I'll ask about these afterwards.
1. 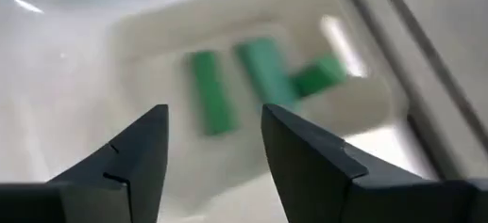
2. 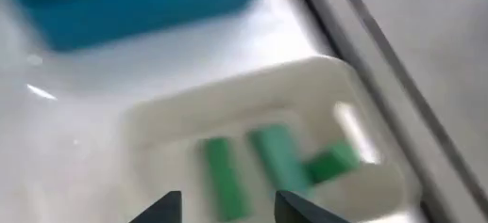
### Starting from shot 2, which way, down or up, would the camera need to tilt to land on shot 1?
down

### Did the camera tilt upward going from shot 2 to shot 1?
no

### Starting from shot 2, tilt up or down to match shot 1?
down

